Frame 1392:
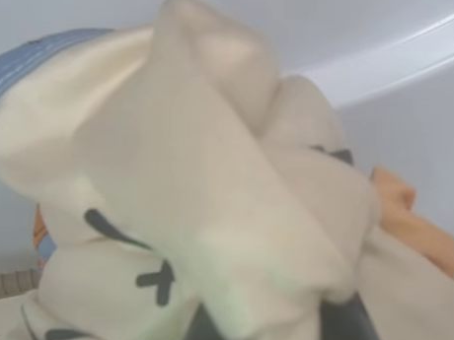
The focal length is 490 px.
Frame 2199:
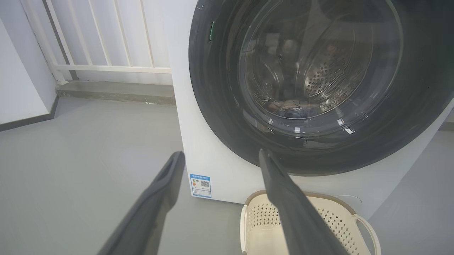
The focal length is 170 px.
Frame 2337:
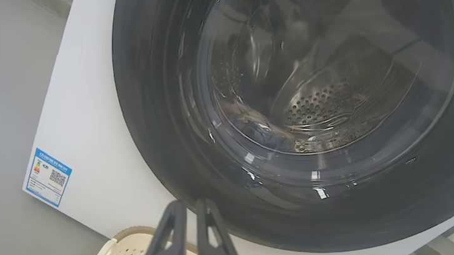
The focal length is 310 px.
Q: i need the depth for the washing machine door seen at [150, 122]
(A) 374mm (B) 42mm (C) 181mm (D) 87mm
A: (A)
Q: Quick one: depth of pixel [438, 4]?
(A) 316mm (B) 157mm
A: (A)
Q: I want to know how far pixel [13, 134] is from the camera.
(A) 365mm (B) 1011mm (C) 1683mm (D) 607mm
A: (D)
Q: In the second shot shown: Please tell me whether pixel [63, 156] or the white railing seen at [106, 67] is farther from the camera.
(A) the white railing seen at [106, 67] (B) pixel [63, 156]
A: (A)
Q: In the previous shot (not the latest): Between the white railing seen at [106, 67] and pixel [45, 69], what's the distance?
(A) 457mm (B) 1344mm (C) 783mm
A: (A)
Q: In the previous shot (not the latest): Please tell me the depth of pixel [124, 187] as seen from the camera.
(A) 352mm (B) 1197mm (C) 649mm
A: (C)
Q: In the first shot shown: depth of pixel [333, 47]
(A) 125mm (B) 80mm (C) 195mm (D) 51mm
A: (C)
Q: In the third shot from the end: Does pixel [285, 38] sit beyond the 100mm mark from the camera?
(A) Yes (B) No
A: (A)
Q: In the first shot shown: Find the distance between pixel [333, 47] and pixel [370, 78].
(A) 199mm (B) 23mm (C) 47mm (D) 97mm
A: (B)
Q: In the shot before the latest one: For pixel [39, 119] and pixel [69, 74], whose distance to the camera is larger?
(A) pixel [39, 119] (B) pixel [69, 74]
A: (B)
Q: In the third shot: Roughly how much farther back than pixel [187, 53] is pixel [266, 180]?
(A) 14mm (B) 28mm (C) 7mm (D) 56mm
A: (D)
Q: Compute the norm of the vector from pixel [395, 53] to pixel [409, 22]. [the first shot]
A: 15mm
